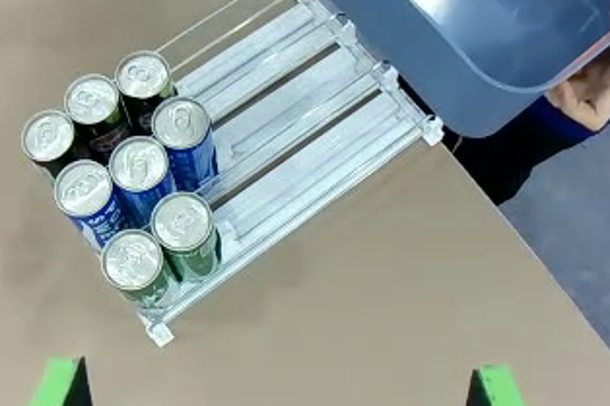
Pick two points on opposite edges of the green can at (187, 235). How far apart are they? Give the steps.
Real span ≈ 4.7 cm
Edge pixels: (164, 249), (213, 221)
Span in pixels = √((213 − 164)² + (249 − 221)²) = 56 px
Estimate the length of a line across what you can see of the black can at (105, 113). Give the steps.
Real span ≈ 4.5 cm
Edge pixels: (78, 128), (121, 106)
Span in pixels = √((121 − 78)² + (128 − 106)²) = 48 px
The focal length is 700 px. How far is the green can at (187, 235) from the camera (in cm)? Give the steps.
Distance = focal length × real span / span in pixels = 700 × 4.7 / 56 = 58.8 cm
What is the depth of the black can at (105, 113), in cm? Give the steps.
Distance = focal length × real span / span in pixels = 700 × 4.5 / 48 = 65.6 cm
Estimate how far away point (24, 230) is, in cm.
72.5
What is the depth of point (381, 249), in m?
0.715
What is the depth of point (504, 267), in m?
0.709
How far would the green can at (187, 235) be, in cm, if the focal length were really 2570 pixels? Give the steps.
Distance = focal length × real span / span in pixels = 2570 × 4.7 / 56 = 215.7 cm
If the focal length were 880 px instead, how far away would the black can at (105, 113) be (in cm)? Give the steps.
Distance = focal length × real span / span in pixels = 880 × 4.5 / 48 = 82.5 cm
